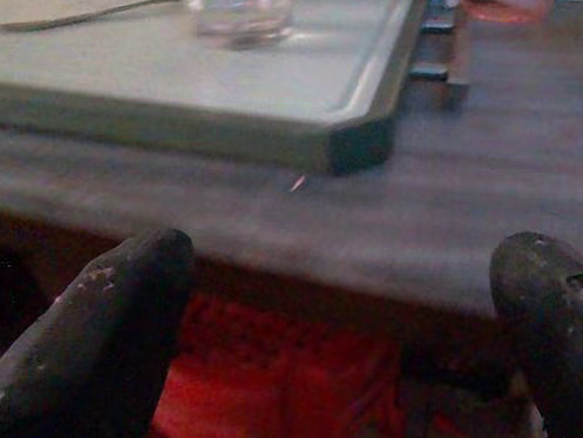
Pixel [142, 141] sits 22.7 centimetres from the camera.
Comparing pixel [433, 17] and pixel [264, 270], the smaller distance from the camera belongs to pixel [264, 270].
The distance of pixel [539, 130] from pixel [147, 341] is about 22.5 centimetres.
